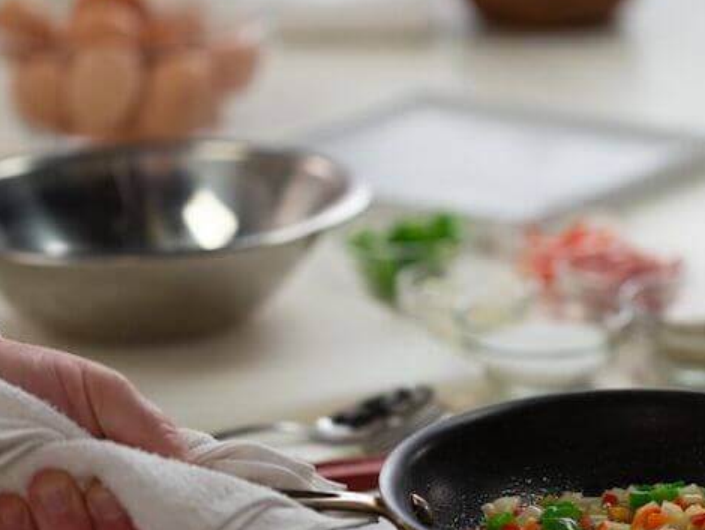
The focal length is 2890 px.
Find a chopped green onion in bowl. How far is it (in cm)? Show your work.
Location: (404, 249)
Edges: (357, 268), (459, 227)
Size in pixels = sqrt((459 - 357)**2 + (268 - 227)**2) = 110 px
True size ~ 6.2 cm
Depth = focal length * true size / size in pixels = 2890 * 6.2 / 110 = 162.9 cm
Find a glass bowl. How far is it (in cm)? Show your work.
Location: (539, 341)
Edges: (459, 337), (614, 346)
Size in pixels = sqrt((614 - 459)**2 + (346 - 337)**2) = 155 px
True size ~ 8.0 cm
Depth = focal length * true size / size in pixels = 2890 * 8.0 / 155 = 149.2 cm
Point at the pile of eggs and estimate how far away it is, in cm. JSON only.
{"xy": [120, 60], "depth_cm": 188.9}
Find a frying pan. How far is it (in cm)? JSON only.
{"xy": [629, 454], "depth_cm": 122.6}
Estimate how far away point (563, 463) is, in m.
1.221
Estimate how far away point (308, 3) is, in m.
2.303
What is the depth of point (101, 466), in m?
1.124
